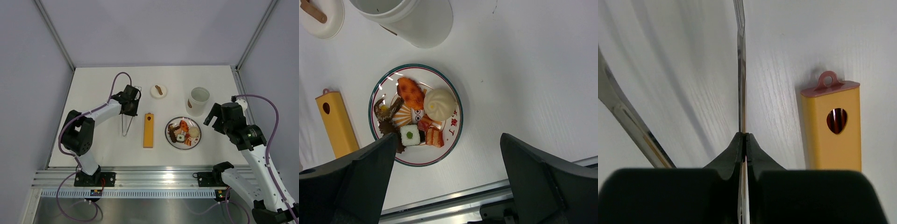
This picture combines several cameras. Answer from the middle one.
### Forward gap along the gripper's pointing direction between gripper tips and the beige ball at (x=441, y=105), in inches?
About 5.2 in along the axis.

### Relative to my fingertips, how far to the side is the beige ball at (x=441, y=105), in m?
For the beige ball at (x=441, y=105): 0.013 m left.

